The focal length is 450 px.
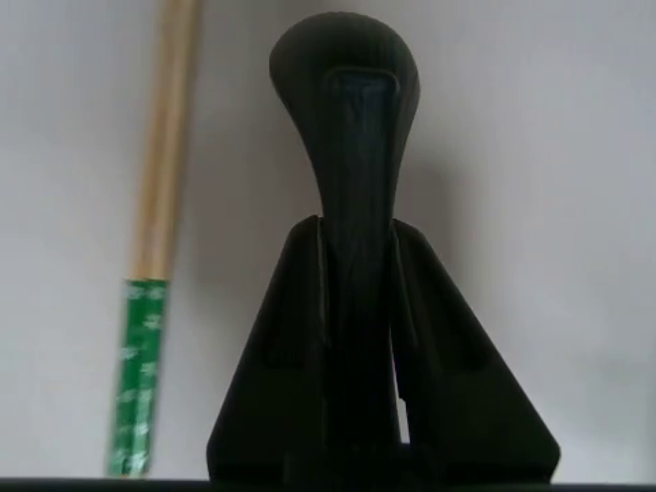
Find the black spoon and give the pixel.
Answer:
[345,69]

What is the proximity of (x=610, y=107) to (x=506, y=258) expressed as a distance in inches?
2.87

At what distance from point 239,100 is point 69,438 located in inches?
5.49

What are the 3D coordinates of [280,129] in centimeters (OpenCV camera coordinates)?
(-1.7, -4.3, 16.5)

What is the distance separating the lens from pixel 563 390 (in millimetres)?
170

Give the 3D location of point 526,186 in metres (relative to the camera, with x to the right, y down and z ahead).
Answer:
(0.077, -0.023, 0.172)

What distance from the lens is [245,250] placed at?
6.47 inches

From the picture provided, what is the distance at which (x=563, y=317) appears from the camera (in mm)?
171

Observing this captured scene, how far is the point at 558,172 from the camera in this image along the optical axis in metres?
0.173

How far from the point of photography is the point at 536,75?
17.3cm

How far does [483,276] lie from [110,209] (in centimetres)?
14.2

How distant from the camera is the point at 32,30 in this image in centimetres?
16.0

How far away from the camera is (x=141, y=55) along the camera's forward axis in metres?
0.164

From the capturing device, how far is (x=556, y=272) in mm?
172

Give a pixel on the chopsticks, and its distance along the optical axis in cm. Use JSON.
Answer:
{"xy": [153, 233], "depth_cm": 16.0}

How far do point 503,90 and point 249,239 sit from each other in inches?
4.44
